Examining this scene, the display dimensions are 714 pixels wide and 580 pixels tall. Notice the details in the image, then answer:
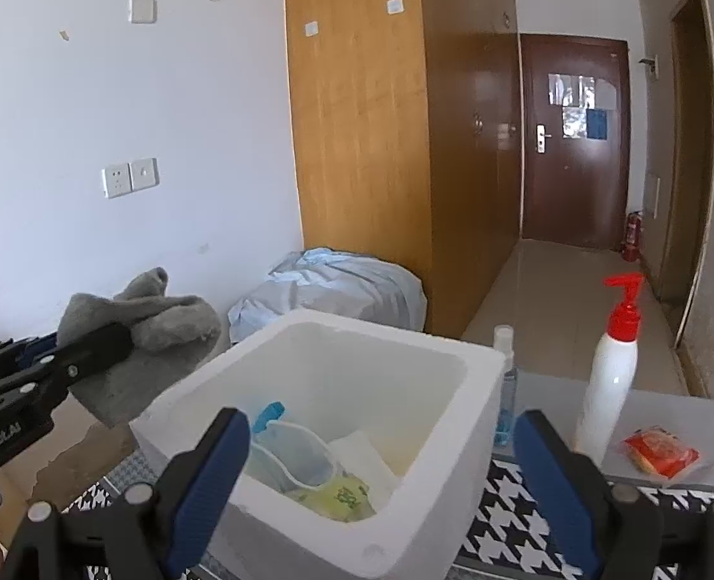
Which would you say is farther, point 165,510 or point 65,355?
point 65,355

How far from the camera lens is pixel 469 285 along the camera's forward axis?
6.576 feet

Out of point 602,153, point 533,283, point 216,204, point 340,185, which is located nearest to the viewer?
point 216,204

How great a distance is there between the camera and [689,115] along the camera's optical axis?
62.67 inches

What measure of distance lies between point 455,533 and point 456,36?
1750 millimetres

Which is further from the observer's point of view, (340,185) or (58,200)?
(340,185)

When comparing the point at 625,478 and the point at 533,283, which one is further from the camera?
the point at 533,283

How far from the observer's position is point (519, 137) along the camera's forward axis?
3.087 metres

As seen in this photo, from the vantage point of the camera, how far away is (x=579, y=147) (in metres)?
2.975

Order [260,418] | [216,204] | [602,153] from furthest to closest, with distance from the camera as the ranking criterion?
1. [602,153]
2. [216,204]
3. [260,418]

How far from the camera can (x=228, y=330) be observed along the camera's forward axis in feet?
4.479

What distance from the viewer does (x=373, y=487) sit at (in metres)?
0.271

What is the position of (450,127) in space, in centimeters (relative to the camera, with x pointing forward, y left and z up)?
(143.3, -36.3, 65.0)

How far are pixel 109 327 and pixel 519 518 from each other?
1.096 ft

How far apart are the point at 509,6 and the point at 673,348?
2.861 meters

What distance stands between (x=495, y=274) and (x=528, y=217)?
3.971 feet

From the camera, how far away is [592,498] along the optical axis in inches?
2.54

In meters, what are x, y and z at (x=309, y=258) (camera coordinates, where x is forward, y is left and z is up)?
(1.608, 0.197, 0.131)

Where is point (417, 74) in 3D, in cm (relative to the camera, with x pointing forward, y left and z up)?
(118.5, -19.8, 74.1)

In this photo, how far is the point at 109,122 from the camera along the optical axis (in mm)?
856

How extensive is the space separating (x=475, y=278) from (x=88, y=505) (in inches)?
81.60

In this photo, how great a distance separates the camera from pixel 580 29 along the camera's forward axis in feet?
8.259

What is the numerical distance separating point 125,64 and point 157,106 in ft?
0.585
